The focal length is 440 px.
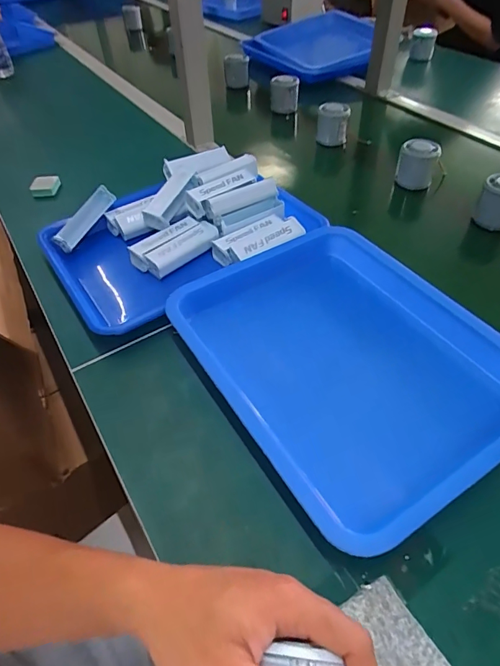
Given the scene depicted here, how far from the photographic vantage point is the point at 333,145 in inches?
32.00

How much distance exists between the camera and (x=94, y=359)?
0.480 m

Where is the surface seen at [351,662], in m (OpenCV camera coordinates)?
(0.050, 0.163, 0.215)

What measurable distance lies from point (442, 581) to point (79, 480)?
57.7 cm

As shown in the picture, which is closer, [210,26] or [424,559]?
[424,559]

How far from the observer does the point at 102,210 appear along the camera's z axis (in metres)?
0.610

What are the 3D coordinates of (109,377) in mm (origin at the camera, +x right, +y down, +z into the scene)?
(-151, 48, 468)

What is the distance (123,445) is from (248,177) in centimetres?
39.8

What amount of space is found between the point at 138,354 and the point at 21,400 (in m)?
0.259

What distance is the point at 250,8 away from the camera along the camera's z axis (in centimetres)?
149.4

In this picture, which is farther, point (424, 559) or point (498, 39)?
point (498, 39)

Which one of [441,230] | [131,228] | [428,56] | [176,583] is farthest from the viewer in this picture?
[428,56]

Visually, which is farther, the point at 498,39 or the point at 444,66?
the point at 498,39

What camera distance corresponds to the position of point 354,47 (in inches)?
47.68

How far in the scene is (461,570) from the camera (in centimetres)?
32.3

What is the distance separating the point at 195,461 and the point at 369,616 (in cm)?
18.0

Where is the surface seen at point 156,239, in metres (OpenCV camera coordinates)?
(-0.124, -0.124, 0.574)

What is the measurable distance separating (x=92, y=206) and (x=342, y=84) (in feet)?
2.382

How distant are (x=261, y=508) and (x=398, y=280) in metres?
0.300

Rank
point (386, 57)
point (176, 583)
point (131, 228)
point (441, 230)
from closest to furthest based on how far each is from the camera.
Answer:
point (176, 583) < point (131, 228) < point (441, 230) < point (386, 57)

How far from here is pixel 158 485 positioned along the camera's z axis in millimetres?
381

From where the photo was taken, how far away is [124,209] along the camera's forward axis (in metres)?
0.628

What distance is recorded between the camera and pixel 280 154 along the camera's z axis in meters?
1.064
